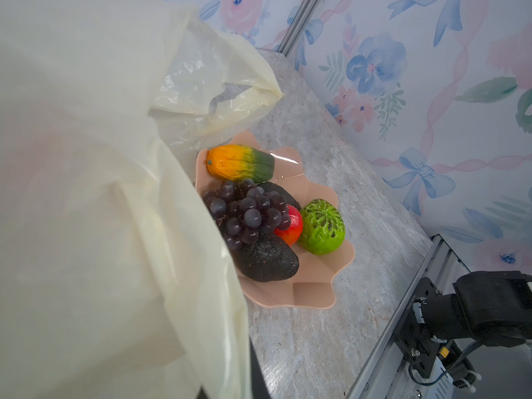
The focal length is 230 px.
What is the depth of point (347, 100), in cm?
72.3
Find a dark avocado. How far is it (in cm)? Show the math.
Location: (266, 261)
Edge pixels: (243, 274), (290, 248)
Apparent size = sqrt((290 - 243)**2 + (274 - 248)**2) = 54 px
True size ~ 6.3 cm
Distance from the camera = focal length * true size / apparent size = 230 * 6.3 / 54 = 26.8 cm
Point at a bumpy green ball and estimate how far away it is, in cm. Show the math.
Location: (325, 232)
Edge pixels: (320, 254), (325, 200)
Apparent size = sqrt((325 - 320)**2 + (254 - 200)**2) = 54 px
True size ~ 7.3 cm
Distance from the camera = focal length * true size / apparent size = 230 * 7.3 / 54 = 31.1 cm
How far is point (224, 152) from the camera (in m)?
0.287
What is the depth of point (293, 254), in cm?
28.0
